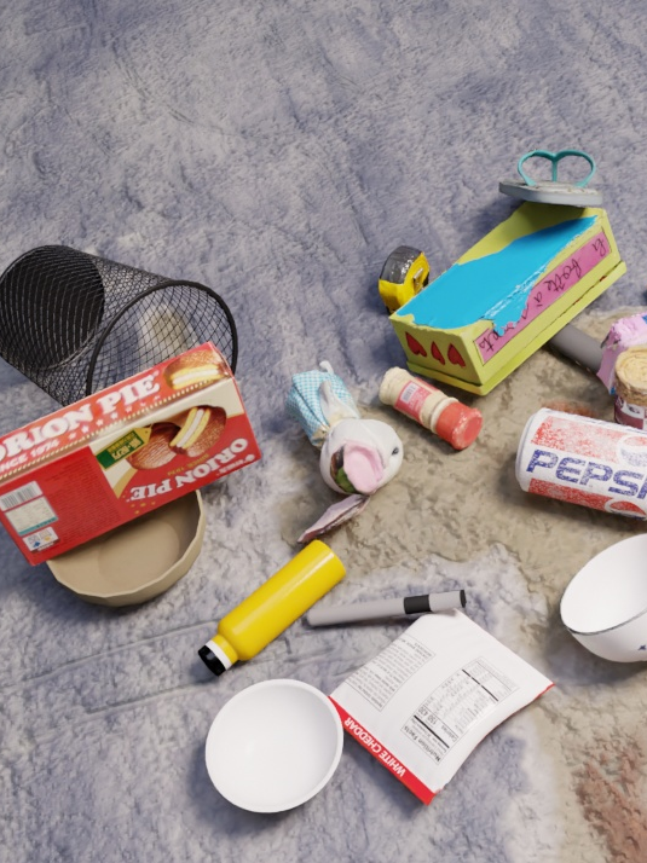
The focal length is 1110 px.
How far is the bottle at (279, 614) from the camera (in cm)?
97.2
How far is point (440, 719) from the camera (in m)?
0.879
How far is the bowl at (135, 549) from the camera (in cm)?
104.2
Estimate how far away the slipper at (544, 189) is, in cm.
116.4
